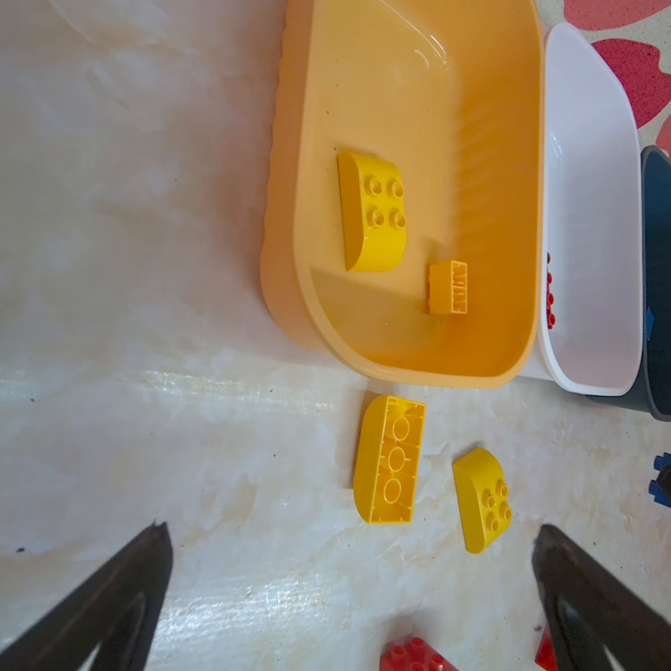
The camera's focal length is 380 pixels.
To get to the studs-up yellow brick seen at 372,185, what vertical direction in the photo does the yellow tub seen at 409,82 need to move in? down
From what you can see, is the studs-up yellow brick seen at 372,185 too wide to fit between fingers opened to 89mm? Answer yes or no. No.
